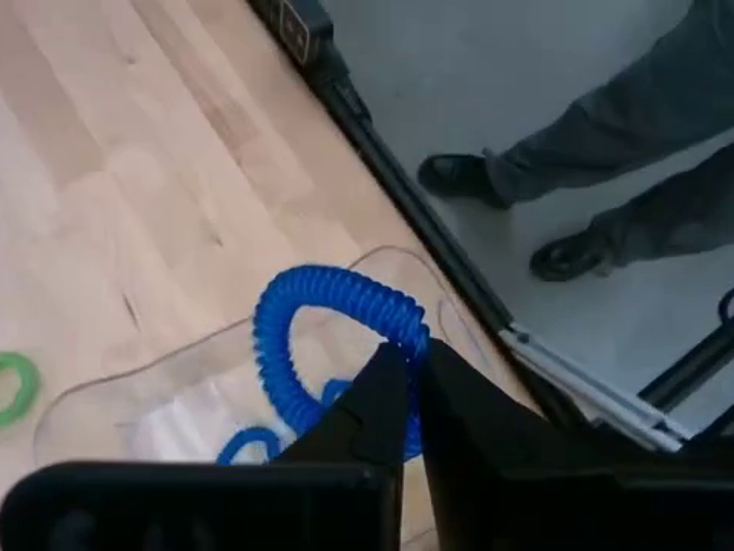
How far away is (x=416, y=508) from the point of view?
375mm

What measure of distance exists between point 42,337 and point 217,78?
0.895 ft

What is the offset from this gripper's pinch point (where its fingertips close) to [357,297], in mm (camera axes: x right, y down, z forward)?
(-9, -15, 1)

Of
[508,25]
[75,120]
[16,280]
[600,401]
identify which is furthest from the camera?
[508,25]

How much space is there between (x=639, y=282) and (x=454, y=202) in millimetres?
531

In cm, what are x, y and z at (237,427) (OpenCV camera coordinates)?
(-9.9, 11.7, 37.4)

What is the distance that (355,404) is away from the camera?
0.239 feet

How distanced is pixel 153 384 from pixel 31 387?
8.9cm

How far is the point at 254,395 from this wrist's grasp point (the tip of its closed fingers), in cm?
29.8

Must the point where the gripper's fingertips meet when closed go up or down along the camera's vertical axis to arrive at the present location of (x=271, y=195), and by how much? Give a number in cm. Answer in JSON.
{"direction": "up", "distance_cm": 9.1}

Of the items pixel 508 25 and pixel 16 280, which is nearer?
pixel 16 280

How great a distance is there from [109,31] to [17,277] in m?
0.247

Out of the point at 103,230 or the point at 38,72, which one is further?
the point at 38,72

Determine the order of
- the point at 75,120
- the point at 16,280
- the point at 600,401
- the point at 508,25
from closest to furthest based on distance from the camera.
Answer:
1. the point at 600,401
2. the point at 16,280
3. the point at 75,120
4. the point at 508,25

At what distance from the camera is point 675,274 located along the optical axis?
1.344 m

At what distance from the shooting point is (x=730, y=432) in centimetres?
39.3

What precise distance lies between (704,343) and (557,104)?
1346mm

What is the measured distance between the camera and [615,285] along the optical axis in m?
1.317

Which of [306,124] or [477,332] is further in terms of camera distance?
[306,124]

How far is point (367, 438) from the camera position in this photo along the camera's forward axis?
2.48 inches

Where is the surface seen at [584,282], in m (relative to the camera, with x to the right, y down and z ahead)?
(0.569, 0.018, 1.311)

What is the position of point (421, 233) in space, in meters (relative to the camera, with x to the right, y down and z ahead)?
(0.048, -0.037, 0.442)

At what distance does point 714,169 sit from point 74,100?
92.7 cm

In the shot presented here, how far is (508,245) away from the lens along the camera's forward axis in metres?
1.320

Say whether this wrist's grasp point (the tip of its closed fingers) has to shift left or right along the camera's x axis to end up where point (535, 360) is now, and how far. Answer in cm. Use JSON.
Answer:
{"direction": "right", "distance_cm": 12.4}

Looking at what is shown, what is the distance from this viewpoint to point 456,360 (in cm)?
9.2

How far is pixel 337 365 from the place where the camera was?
0.398m
